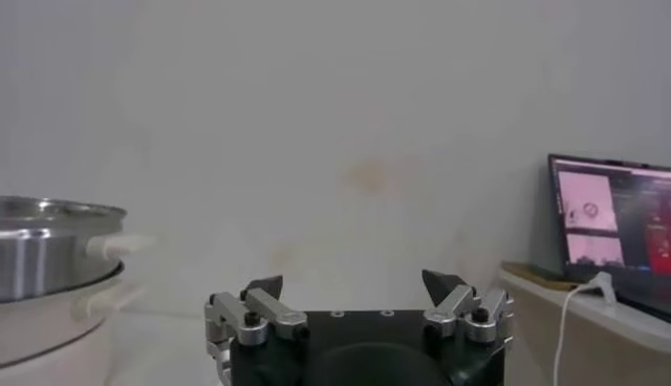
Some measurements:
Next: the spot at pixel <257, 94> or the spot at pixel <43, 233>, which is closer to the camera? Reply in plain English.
The spot at pixel <43, 233> is closer.

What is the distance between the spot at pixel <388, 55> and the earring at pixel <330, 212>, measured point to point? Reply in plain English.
I can't find the earring in this picture.

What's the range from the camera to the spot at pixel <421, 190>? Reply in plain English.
Around 0.705 m.

